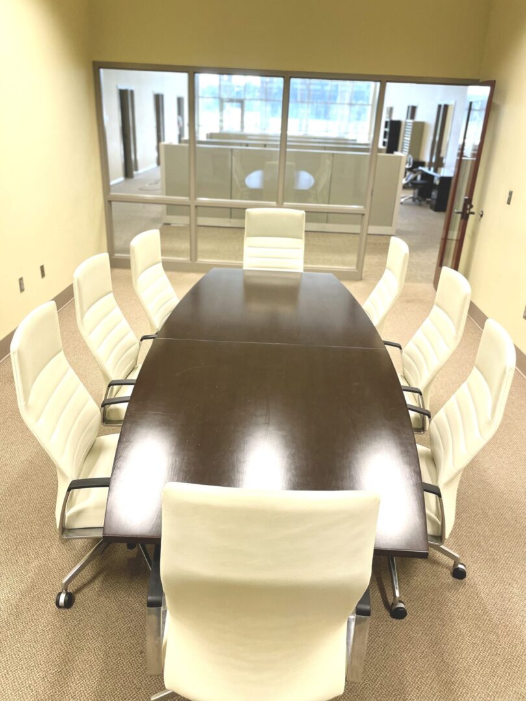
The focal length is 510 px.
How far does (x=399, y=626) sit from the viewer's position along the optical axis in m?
1.99

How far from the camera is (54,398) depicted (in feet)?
6.25

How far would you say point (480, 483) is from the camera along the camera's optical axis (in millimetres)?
2816

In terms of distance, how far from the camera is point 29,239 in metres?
4.24

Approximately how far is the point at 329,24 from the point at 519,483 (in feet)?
15.4

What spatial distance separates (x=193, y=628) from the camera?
123cm

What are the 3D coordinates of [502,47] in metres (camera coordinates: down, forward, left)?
(-2.83, 4.73, -2.24)

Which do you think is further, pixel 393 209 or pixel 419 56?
pixel 393 209

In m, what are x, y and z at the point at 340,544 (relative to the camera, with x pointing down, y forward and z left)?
(0.41, 1.06, -0.16)

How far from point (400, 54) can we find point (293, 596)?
5.60 m

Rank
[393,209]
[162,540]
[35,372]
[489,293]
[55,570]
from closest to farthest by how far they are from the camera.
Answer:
[162,540]
[35,372]
[55,570]
[489,293]
[393,209]

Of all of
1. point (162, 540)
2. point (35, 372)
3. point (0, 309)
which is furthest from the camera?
point (0, 309)

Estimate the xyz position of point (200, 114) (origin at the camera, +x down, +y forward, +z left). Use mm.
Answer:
(-2586, 5555, 679)

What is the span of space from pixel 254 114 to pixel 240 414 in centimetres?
464

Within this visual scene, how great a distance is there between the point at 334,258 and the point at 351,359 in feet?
13.3

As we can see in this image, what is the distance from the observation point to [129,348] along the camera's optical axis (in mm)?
2861

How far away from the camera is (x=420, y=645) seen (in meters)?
1.93

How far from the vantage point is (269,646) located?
1.21 metres

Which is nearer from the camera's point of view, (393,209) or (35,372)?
(35,372)

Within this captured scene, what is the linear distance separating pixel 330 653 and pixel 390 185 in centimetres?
767

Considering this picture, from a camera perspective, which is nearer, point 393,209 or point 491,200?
point 491,200

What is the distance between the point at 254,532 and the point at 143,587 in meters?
1.31

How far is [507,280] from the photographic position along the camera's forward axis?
4418mm
